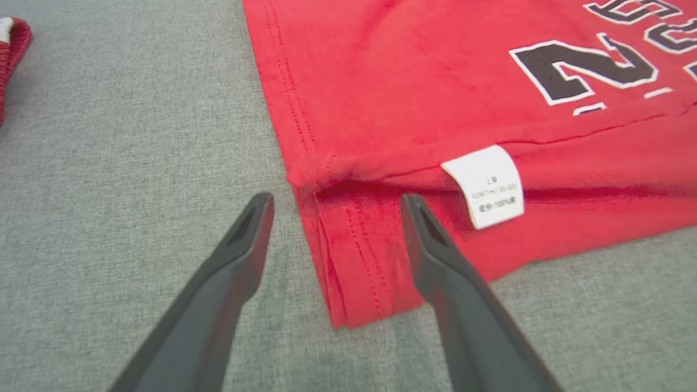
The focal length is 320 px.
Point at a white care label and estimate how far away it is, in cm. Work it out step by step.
Location: (484, 173)
Edges: (473, 152), (498, 222)
Apparent span = sqrt((498 - 473)^2 + (222 - 152)^2) = 74 px
Actual span: about 2.9 cm
Depth = focal length * actual span / apparent span = 320 * 2.9 / 74 = 12.5 cm
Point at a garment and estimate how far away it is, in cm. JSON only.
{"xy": [570, 59], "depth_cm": 18.3}
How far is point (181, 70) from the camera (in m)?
0.191
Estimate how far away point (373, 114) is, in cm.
16.9
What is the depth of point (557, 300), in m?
0.128
